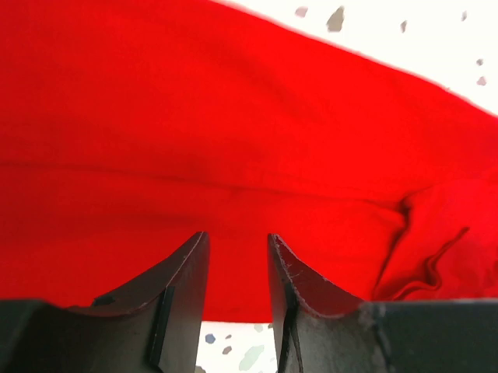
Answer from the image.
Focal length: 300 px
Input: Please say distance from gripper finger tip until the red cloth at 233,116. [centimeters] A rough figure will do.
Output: 10 cm.
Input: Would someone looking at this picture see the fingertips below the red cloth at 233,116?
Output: Yes.
